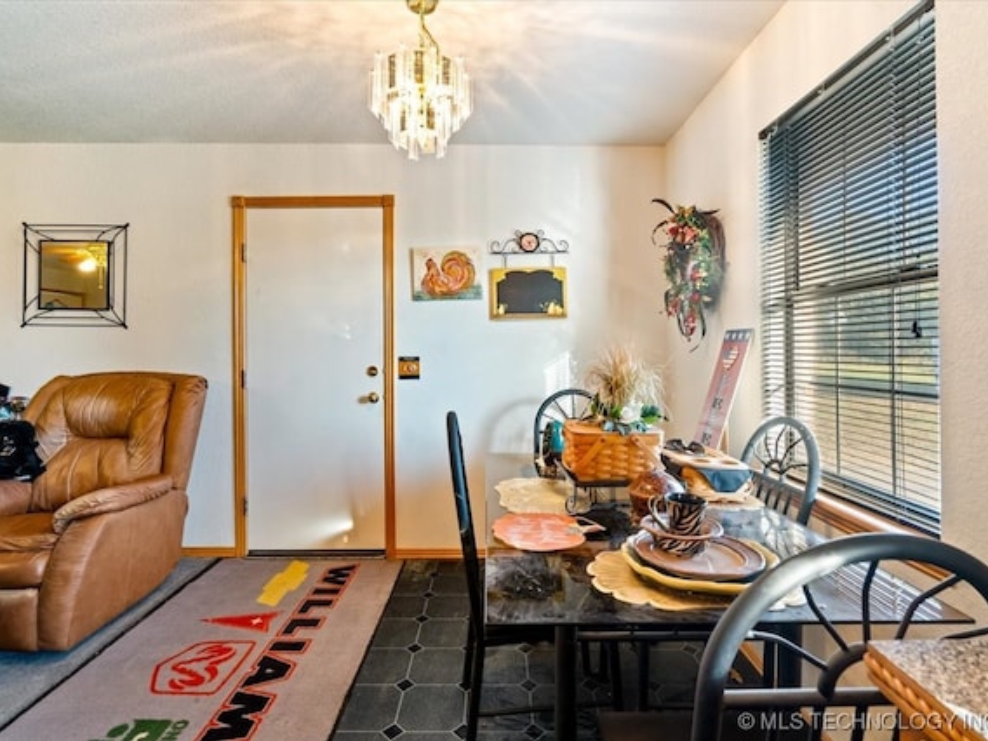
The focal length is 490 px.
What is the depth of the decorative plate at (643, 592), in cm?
93.8
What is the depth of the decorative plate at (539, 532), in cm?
127.2
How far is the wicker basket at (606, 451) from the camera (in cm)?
151.3
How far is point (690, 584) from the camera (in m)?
0.939
